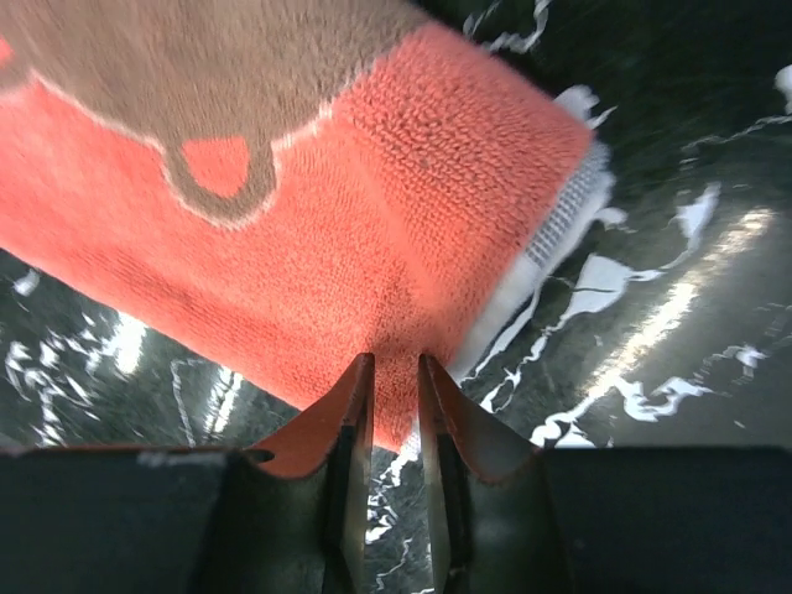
| the red towel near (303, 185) distance from fingertips | 60 millimeters |
